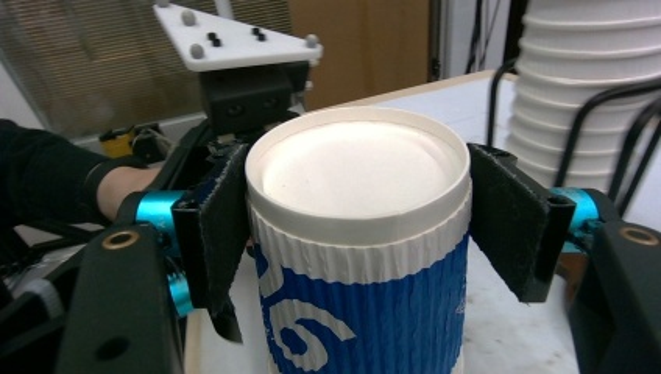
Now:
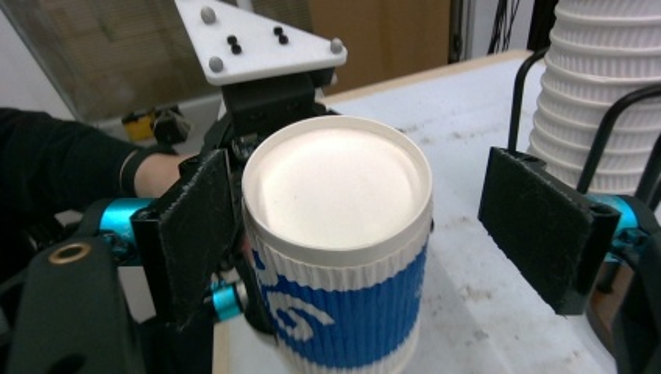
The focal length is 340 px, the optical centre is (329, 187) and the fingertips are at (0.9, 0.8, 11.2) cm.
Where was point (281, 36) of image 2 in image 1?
[259, 35]
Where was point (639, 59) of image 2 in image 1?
[605, 62]
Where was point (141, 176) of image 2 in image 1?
[104, 188]
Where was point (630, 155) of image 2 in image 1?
[599, 156]
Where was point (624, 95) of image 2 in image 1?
[592, 97]
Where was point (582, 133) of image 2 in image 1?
[554, 135]
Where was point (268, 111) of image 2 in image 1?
[247, 105]
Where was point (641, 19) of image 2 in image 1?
[604, 23]
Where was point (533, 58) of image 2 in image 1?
[505, 66]
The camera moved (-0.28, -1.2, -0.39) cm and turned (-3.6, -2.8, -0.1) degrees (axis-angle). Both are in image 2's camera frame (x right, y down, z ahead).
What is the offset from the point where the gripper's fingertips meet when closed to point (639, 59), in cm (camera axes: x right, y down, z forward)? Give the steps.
Match in image 1: (605, 62)
Lens distortion: small
Without the rotation = (605, 62) rotated by (3.6, 2.8, 0.1) degrees = (642, 32)
Disparity in y = 32 - 59 = -27 px
Pixels from centre = 32 - 187 = -155 px
Depth = (focal length * move down - pixels from centre * move ahead) / disparity = (340 * (-1.2) - (-155) * (-0.39)) / (-27) = (-408 - 60.45) / (-27) = -468.45 / (-27) = 17.3 cm
Right of the camera ~ 15.9 cm
Down from the camera ~ -6.6 cm
Offset = (right, down, depth) - fingertips = (15.9, -6.6, 17.3) - (0.9, 0.8, 11.2) = (15.0, -7.4, 6.1) cm
Is that point where the fingertips would close? no
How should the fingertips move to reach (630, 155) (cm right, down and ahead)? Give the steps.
Match in image 1: (599, 156)
Lens distortion: small
Without the rotation = (599, 156) rotated by (3.6, 2.8, 0.1) degrees = (630, 133)
Disparity in y = 133 - 155 = -22 px
Pixels from centre = 133 - 187 = -54 px
Depth = (focal length * move down - pixels from centre * move ahead) / disparity = (340 * (-1.2) - (-54) * (-0.39)) / (-22) = (-408 - 21.06) / (-22) = -429.06 / (-22) = 19.5 cm
Right of the camera ~ 17.5 cm
Down from the camera ~ -1.9 cm
Offset = (right, down, depth) - fingertips = (17.5, -1.9, 19.5) - (0.9, 0.8, 11.2) = (16.6, -2.7, 8.3) cm
Is that point where the fingertips would close? no
